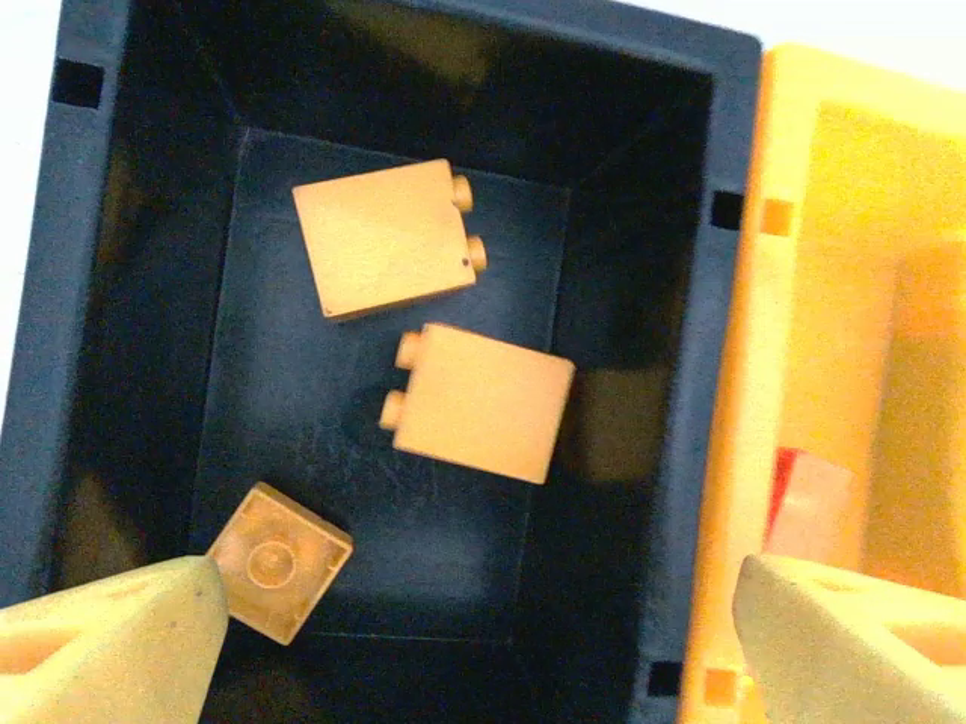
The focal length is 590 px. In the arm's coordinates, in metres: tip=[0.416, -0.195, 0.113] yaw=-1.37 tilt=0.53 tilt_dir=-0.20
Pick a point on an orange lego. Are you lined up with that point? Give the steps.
Orange lego: at (276, 551)
Where the gripper would land: (412, 490)
Error right in the picture: about -0.037 m
Error up in the picture: about -0.013 m
Picture right, in the arm's axes = (cos(yaw), sin(yaw)) = (cos(-1.37), sin(-1.37)) = (0.199, -0.980)
Picture up, in the arm's axes = (-sin(yaw), cos(yaw)) = (0.980, 0.199)
Move = error right * picture right + error up * picture up = -0.037 * (0.199, -0.980) + (-0.013) * (0.980, 0.199) = (-0.020, 0.034) m
Goal = tip + move = (0.416, -0.195) + (-0.020, 0.034) = (0.396, -0.161) m
Length of the move = sqrt((-0.020)^2 + 0.034^2) = 0.039 m
Lined up (within 0.02 m)? 0.039 >= 0.02, so no
